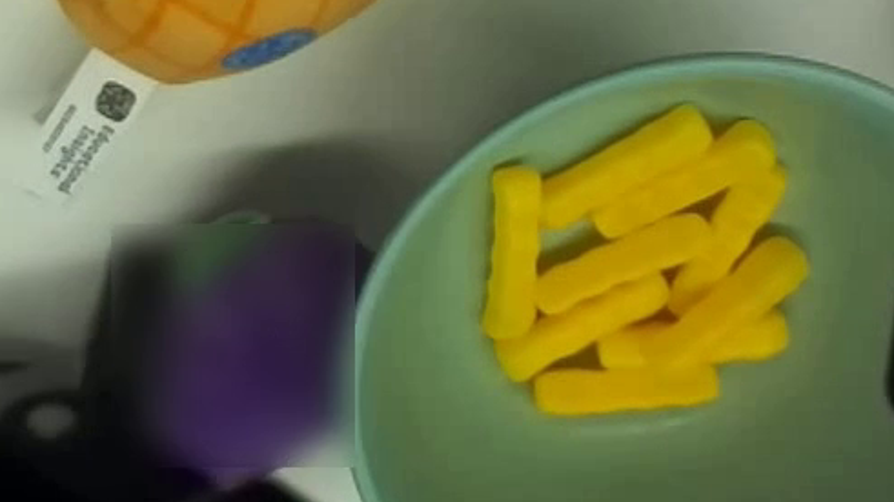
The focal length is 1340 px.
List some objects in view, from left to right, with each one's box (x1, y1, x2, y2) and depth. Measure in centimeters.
1. purple toy eggplant: [142, 222, 362, 484], 35.4 cm
2. yellow toy french fry: [483, 166, 543, 342], 37.0 cm
3. yellow toy french fry: [495, 275, 668, 382], 39.0 cm
4. yellow toy french fry: [533, 366, 719, 417], 39.5 cm
5. yellow toy french fry: [535, 215, 712, 315], 37.5 cm
6. yellow toy french fry: [543, 105, 714, 231], 36.3 cm
7. yellow toy french fry: [592, 120, 776, 238], 36.0 cm
8. yellow toy french fry: [597, 313, 790, 369], 38.2 cm
9. yellow toy french fry: [650, 238, 808, 364], 37.6 cm
10. yellow toy french fry: [672, 167, 787, 313], 36.8 cm

